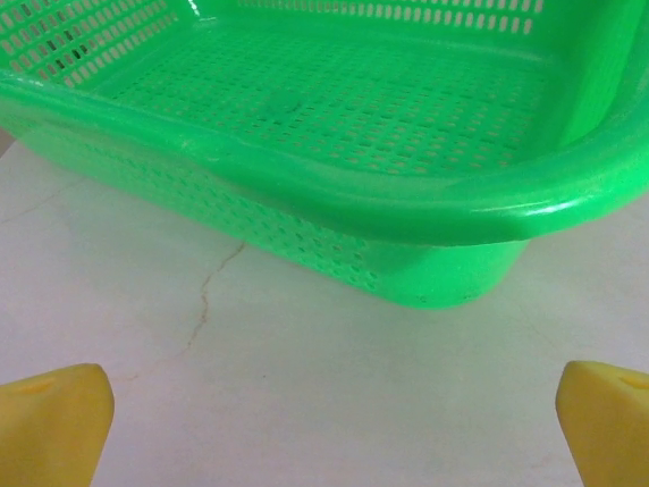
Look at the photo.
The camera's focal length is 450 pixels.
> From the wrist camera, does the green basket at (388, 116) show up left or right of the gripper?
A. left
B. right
B.
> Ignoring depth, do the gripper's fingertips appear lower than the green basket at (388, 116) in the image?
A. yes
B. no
A.
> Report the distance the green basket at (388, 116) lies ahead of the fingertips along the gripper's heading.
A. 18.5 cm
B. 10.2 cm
A.
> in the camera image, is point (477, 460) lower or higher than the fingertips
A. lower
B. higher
A.
